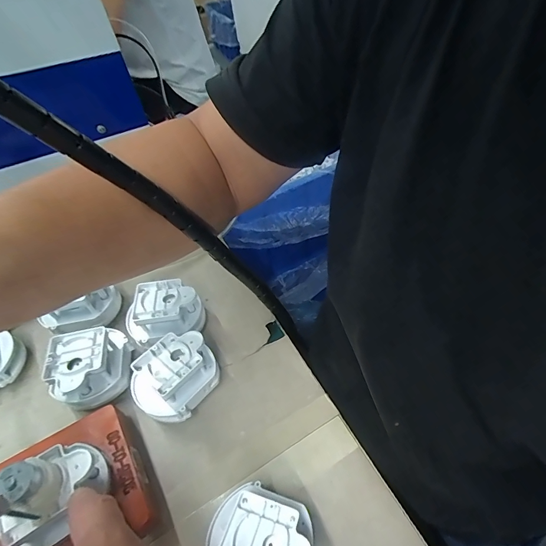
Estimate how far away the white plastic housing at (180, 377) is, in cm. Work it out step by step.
Endpoints: (138, 407), (210, 349)
Real size ≈ 8.2 cm
Size in pixels = √((210 − 138)² + (407 − 349)²) = 92 px
Focal length ≈ 340 px
Depth = focal length × real size / size in pixels = 340 × 8.2 / 92 = 30.3 cm
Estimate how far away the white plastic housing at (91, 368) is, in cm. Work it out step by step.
Endpoints: (42, 370), (130, 370)
Real size ≈ 7.9 cm
Size in pixels = 130 − 42 = 88 px
Depth = focal length × real size / size in pixels = 340 × 7.9 / 88 = 30.5 cm
